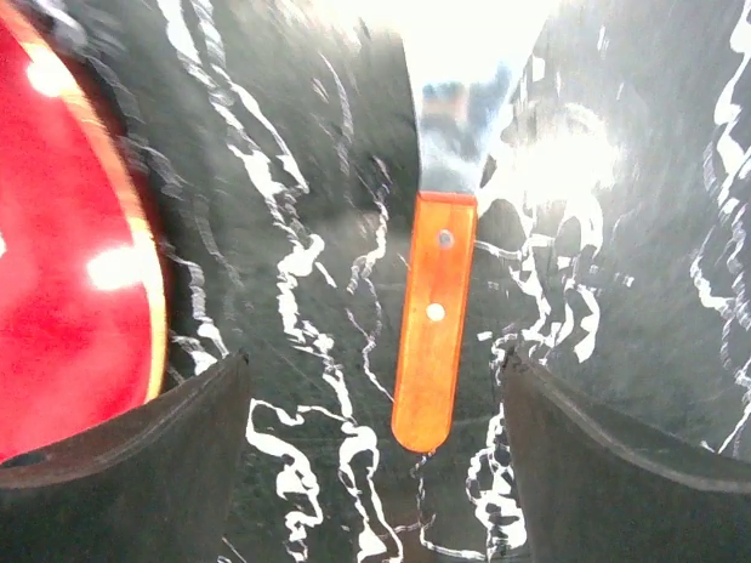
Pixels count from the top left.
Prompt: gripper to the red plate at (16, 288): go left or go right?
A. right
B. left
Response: B

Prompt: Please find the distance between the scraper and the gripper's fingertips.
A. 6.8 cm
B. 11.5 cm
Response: B

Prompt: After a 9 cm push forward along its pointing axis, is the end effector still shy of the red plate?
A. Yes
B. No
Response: B

